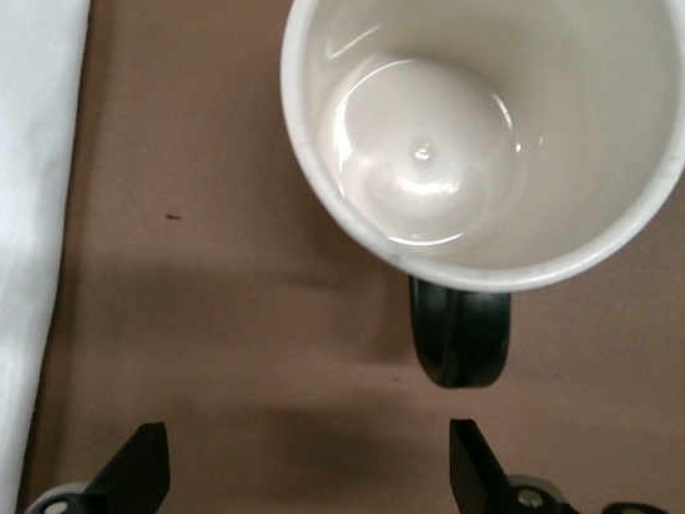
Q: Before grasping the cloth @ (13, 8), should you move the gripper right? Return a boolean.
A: False
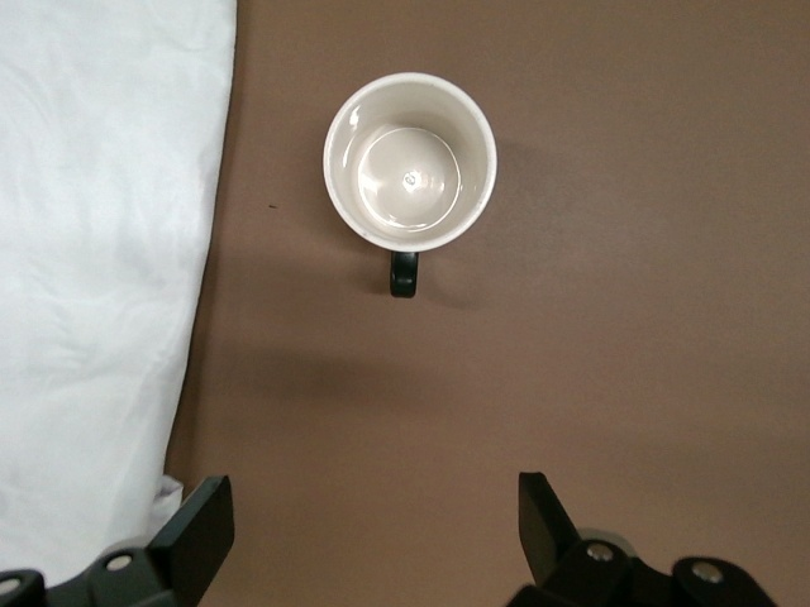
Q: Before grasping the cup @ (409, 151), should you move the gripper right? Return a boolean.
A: True
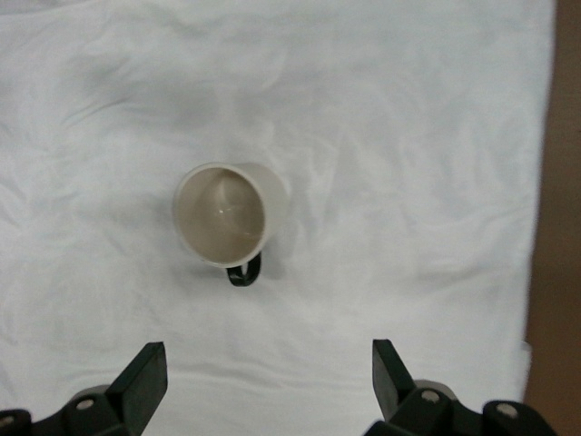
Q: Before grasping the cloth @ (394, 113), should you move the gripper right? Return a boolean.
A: True
